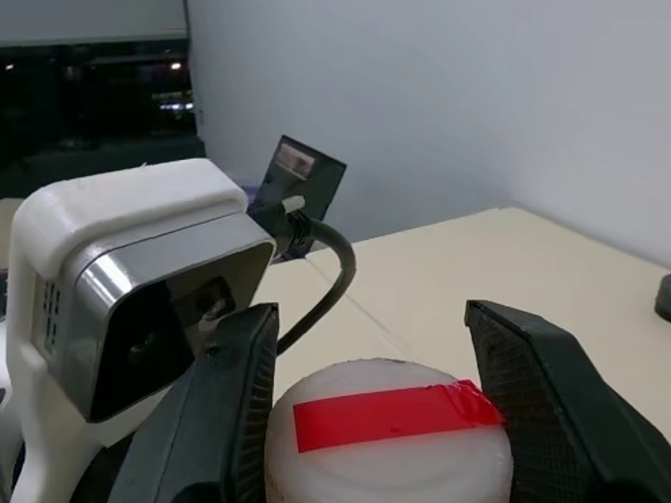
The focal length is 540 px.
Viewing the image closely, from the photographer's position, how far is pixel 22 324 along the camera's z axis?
0.11 meters

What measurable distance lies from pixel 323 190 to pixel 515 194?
13.35 inches

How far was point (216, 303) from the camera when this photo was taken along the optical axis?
0.12 m

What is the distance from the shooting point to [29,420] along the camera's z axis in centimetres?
12.1

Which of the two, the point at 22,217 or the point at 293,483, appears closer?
the point at 293,483

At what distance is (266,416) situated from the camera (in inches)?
3.25

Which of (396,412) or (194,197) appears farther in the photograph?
(194,197)

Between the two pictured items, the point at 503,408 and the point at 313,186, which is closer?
the point at 503,408

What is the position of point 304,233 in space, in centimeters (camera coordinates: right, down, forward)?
(-0.8, -0.4, 13.4)

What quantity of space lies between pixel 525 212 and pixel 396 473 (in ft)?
2.67

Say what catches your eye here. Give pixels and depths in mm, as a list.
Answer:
- white cap (385,471): 75 mm

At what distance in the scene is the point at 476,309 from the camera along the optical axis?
0.10 m

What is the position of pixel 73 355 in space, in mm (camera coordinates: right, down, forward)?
(-52, 21, 104)

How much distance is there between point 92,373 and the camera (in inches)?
4.06

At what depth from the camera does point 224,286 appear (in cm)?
11.5

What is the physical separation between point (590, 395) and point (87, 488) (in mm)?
123

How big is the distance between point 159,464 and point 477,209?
2.960 ft

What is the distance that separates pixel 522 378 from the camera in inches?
3.13
